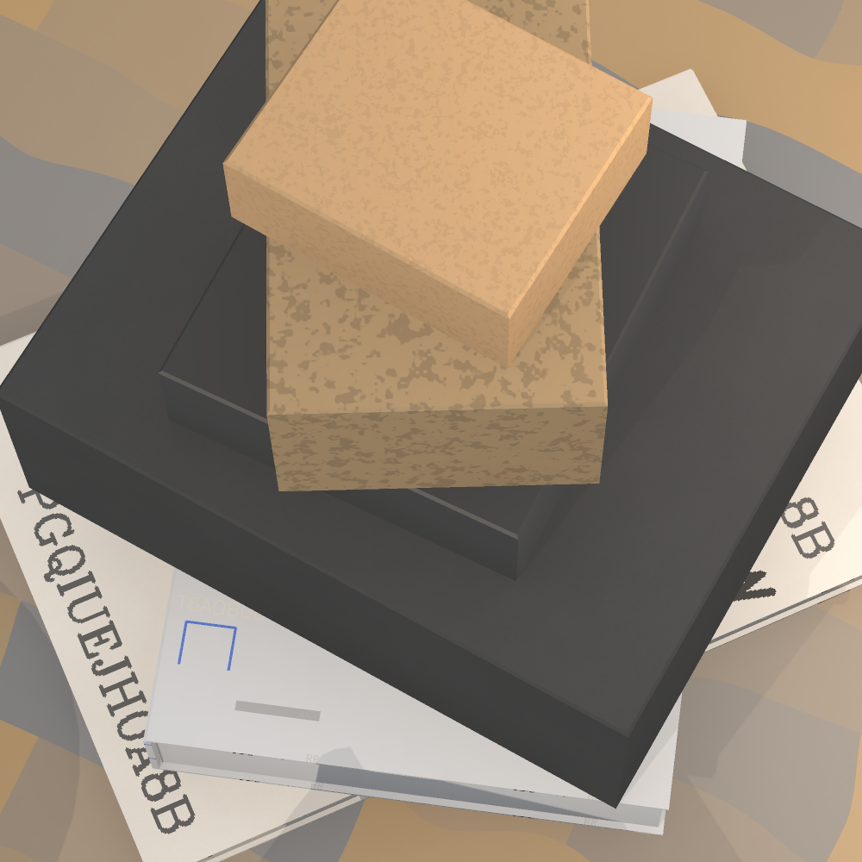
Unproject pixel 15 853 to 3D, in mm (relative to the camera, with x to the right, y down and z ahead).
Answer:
(-117, 119, 871)

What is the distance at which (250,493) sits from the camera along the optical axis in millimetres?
793

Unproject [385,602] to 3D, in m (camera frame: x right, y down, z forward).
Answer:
(-0.011, 0.043, 0.782)

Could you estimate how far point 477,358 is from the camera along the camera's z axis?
715mm

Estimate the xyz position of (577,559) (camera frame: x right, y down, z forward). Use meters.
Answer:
(0.037, 0.033, 0.786)

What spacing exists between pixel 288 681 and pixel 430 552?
8.2 cm

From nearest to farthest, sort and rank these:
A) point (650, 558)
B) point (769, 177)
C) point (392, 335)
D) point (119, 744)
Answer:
1. point (392, 335)
2. point (650, 558)
3. point (119, 744)
4. point (769, 177)

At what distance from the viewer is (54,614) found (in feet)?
2.906

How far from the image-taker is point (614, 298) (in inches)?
30.58

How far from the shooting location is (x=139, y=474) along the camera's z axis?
79.8cm

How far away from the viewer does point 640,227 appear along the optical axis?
0.784m

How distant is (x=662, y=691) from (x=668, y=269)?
0.109 metres

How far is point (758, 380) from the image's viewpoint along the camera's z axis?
2.636ft

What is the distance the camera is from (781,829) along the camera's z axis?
871mm

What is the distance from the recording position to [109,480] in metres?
0.818

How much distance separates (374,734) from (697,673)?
0.340 feet

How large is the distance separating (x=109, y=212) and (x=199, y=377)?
0.615ft

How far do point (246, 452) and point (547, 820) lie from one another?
5.78 inches

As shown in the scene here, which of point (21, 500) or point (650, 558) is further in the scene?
point (21, 500)

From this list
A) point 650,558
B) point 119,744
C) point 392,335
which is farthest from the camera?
point 119,744

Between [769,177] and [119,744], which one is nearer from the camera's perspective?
[119,744]

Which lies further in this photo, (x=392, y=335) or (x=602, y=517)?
(x=602, y=517)

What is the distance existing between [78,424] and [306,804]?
0.136 metres
